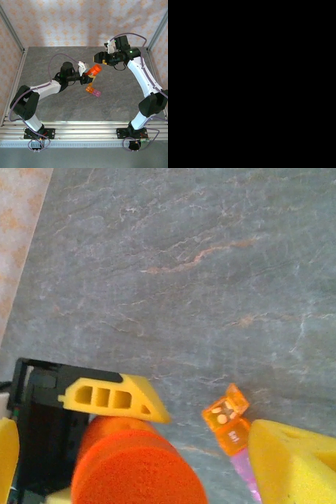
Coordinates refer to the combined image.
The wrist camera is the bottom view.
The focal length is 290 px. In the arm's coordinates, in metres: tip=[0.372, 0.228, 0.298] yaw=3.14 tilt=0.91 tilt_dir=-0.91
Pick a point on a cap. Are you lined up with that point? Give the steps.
Cap: pixel (137, 468)
Spot straight below the gripper: (294, 401)
Gap right in the picture ≈ -0.006 m
Gap up in the picture ≈ -0.014 m
Picture right, in the arm's axes = (cos(yaw), sin(yaw)) = (cos(3.14), sin(3.14)) = (-1.000, 0.002)
Picture up, in the arm's axes = (-sin(yaw), cos(yaw)) = (-0.002, -1.000)
Move = gap right × picture right + gap up × picture up = -0.006 × (-1.000, 0.002) + (-0.014) × (-0.002, -1.000) = (0.006, 0.014) m
Goal = tip + move = (0.372, 0.228) + (0.006, 0.014) = (0.378, 0.242) m
Distance to move = √(0.006² + 0.014²) = 0.015 m
Lined up (within 0.02 m)? 0.015 < 0.02, so yes
